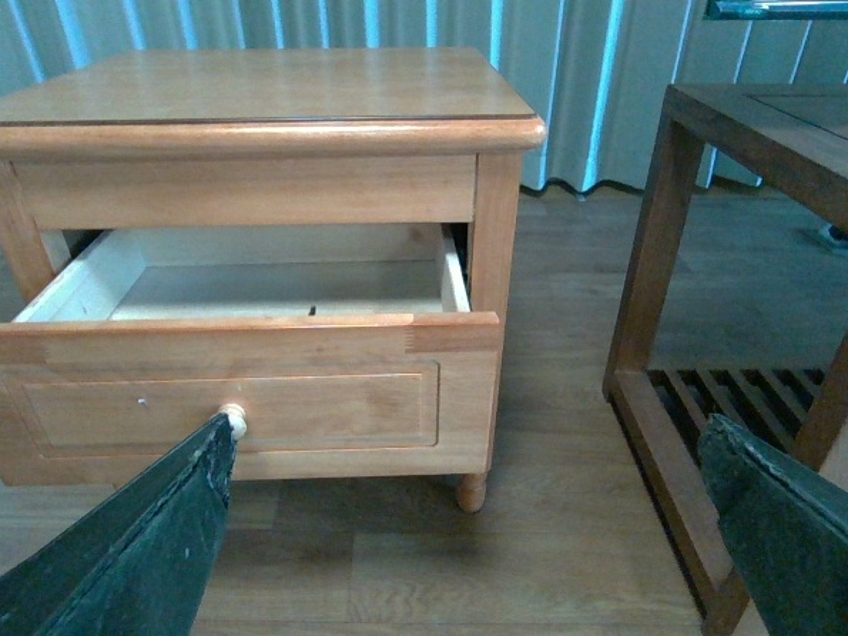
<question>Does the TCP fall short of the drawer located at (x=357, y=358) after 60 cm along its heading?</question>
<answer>No.</answer>
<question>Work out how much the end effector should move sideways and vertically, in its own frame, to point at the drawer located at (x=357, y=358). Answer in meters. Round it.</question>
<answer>Left 0.04 m and down 0.15 m.</answer>
